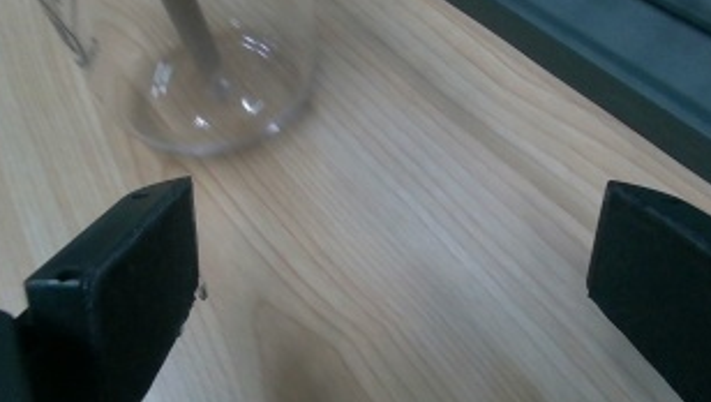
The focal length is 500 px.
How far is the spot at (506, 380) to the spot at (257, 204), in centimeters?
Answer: 8.3 centimeters
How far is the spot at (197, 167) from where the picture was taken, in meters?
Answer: 0.159 meters
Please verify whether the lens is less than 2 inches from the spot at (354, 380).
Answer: No
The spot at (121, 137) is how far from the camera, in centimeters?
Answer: 16.7 centimeters
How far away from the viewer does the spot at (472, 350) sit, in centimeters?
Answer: 12.6 centimeters
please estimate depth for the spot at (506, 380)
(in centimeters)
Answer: 12.3 centimeters
